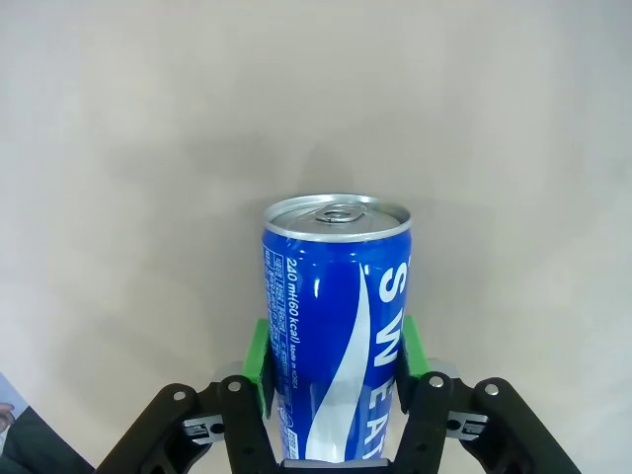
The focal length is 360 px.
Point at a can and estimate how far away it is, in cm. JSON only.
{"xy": [337, 249], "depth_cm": 10.1}
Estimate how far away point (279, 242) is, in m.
0.11
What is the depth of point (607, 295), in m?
0.15
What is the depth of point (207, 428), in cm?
9.3
